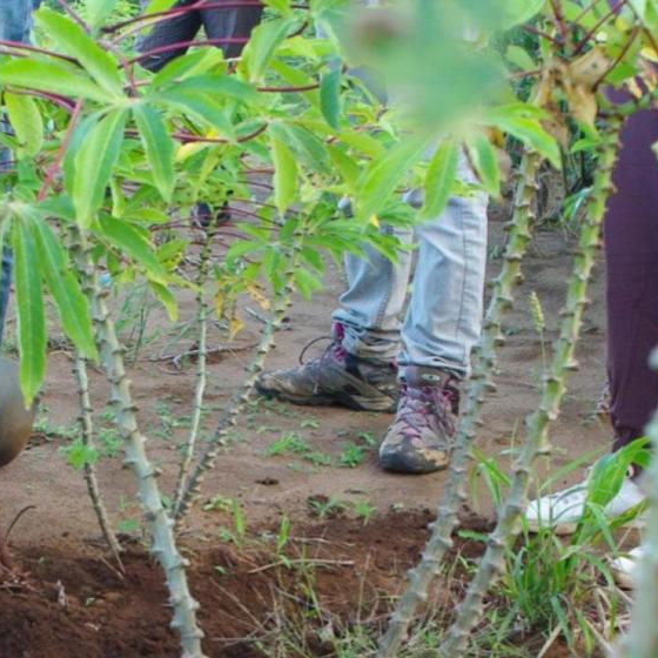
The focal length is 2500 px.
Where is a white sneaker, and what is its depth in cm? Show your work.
Pixel: (573, 508)
Endpoints: (526, 516), (643, 496)
Span in the image = √((643 - 526)² + (516 - 496)²) = 119 px
Real span ≈ 19.5 cm
Distance = focal length × real span / span in the image = 2500 × 19.5 / 119 = 409.7 cm
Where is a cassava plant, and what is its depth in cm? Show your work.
Pixel: (543, 411)
Endpoints: (451, 655), (619, 122)
Span in the image = √((619 - 451)² + (655 - 122)²) = 559 px
Real span ≈ 72.2 cm
Distance = focal length × real span / span in the image = 2500 × 72.2 / 559 = 322.9 cm
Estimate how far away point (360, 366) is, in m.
5.326
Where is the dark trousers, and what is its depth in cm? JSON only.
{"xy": [651, 314], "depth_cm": 421.6}
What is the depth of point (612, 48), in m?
3.018
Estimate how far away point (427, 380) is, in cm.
488.4
